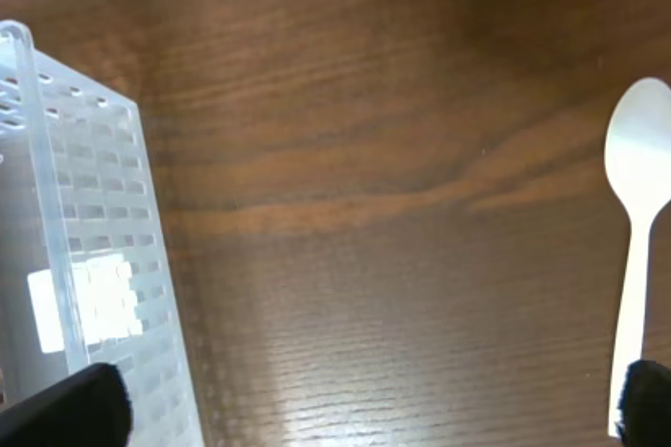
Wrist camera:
Q: In the camera's view, which way, left or right, should the spoon near <647, 141> be pushed to move it toward the gripper? Answer in JSON.
A: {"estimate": "left"}
Q: Suppose the planner mirrors the frame horizontally. Which side, left or right, holds the perforated bin near <12, 287>? Answer in JSON.
A: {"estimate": "right"}
Q: Suppose the spoon near <647, 141> was the goal and the gripper had been traveling to the right as the camera sees it. Has it stopped short or overshot? Answer in JSON.
A: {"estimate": "stopped short"}
